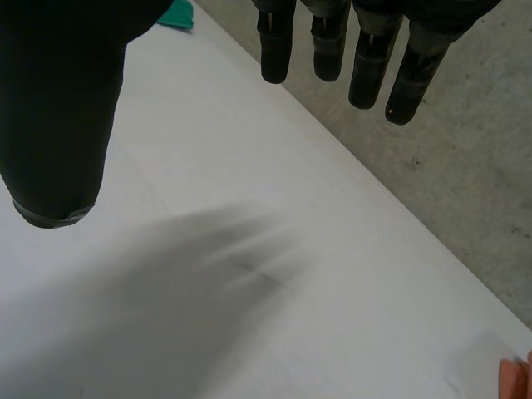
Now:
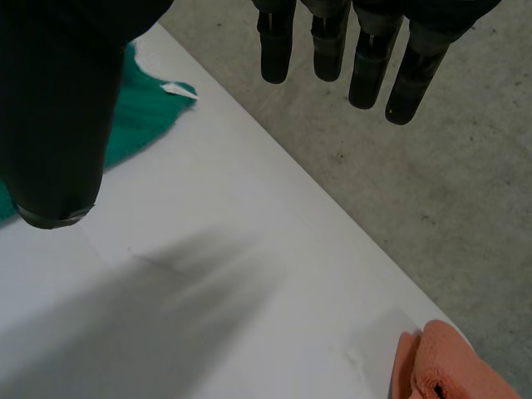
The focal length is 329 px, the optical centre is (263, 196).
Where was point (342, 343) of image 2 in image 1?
[440, 367]
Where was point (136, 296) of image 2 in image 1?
[242, 305]
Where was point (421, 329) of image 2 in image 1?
[523, 359]
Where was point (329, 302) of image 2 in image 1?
[421, 319]
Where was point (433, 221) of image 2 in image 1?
[526, 234]
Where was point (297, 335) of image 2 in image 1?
[395, 354]
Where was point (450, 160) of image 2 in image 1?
out of view
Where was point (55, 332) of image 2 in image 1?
[177, 338]
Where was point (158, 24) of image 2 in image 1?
[226, 33]
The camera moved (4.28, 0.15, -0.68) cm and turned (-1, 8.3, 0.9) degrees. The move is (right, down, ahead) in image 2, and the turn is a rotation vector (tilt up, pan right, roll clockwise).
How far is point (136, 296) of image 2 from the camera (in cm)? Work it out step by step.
Match in image 1: (242, 305)
Lens distortion: small
Without the rotation = (242, 305) rotated by (1, -8.3, -0.9) degrees = (195, 301)
Disparity in x = 195 - 136 = 59 px
Pixels from centre = 195 - 263 = -68 px
Depth = (focal length × move right - pixels from centre × move ahead) / disparity = (329 × 4.28 - (-68) × (-0.68)) / 59 = (1408.12 - 46.24) / 59 = 1361.88 / 59 = 23.1 cm
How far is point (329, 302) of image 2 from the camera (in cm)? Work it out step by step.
Match in image 1: (421, 319)
Lens distortion: small
Without the rotation = (421, 319) rotated by (1, -8.3, -0.9) degrees = (367, 304)
Disparity in x = 367 - 329 = 38 px
Pixels from centre = 367 - 263 = 104 px
Depth = (focal length × move right - pixels from centre × move ahead) / disparity = (329 × 4.28 - 104 × (-0.68)) / 38 = (1408.12 - (-70.72)) / 38 = 1478.84 / 38 = 38.9 cm
